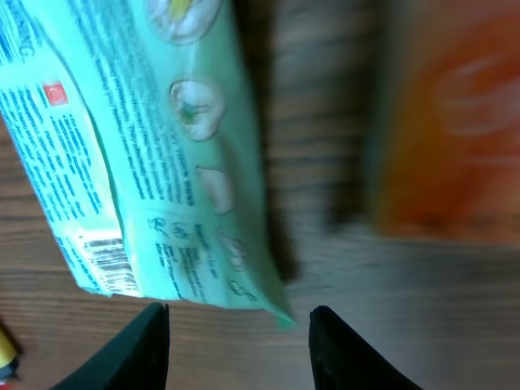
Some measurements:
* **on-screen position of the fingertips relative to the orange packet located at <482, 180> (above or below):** below
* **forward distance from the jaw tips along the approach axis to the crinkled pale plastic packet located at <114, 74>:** 0.01 meters
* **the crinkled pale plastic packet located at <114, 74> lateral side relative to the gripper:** left
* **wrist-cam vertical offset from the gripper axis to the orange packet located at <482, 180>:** up by 0.05 meters
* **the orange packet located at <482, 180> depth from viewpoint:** 0.07 meters
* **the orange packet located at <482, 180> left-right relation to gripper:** right
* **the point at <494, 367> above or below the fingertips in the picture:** below
